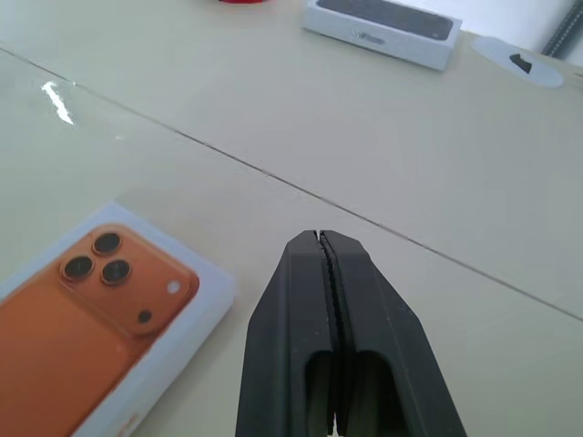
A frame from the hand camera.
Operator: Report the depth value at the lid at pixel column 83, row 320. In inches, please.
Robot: Estimated at 6.5 in.
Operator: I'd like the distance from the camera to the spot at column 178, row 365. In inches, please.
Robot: I'd say 6.9 in.
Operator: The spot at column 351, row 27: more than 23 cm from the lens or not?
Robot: yes
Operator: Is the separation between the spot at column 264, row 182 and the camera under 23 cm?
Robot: no
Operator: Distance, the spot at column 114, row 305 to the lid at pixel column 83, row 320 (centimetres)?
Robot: About 1.4 cm apart.
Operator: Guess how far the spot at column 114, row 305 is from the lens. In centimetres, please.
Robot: The spot at column 114, row 305 sits about 17.0 cm away.
